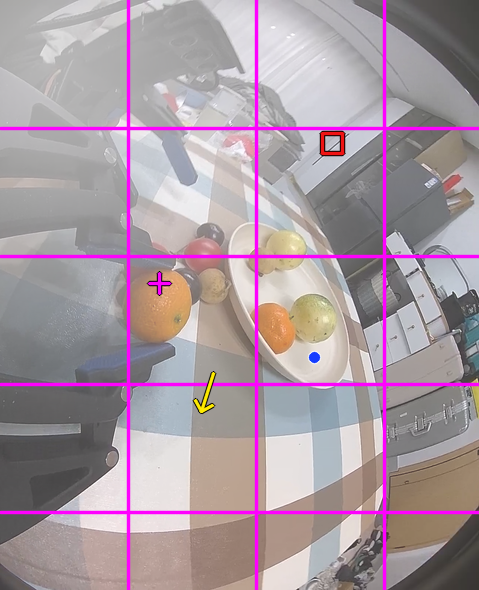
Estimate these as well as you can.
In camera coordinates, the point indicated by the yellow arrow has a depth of 13.4 centimeters.
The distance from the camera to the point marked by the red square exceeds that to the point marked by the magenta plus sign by 228.7 centimeters.
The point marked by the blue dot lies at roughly 23.0 centimeters from the camera.
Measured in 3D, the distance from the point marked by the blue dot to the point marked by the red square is 358.9 centimeters.
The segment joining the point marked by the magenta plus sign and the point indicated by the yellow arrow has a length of 8.4 centimeters.
